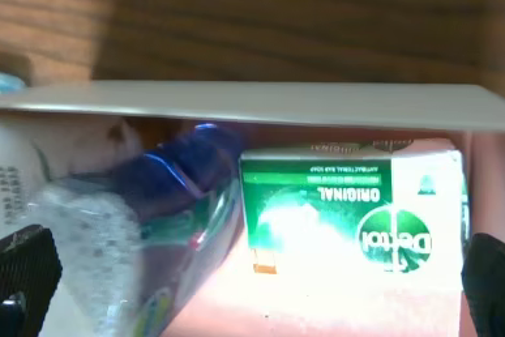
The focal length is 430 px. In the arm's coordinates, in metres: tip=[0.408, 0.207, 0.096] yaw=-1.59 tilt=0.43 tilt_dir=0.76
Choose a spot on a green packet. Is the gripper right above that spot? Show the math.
Green packet: pixel (355, 205)
Going straight down, the gripper lands at: (312, 178)
Gap right in the image ≈ 0.016 m
Gap up in the image ≈ -0.010 m
Image right, in the arm's axes = (cos(yaw), sin(yaw)) = (cos(-1.59), sin(-1.59)) = (-0.019, -1.000)
Image up, in the arm's axes = (-sin(yaw), cos(yaw)) = (1.000, -0.019)
Move = gap right × image right + gap up × image up = 0.016 × (-0.019, -1.000) + (-0.010) × (1.000, -0.019) = (-0.010, -0.016) m
New position = tip + move = (0.408, 0.207) + (-0.010, -0.016) = (0.398, 0.191) m
Distance to move = √((-0.010)² + (-0.016)²) = 0.019 m
Lined up (within 0.02 m)? 0.019 < 0.02, so yes
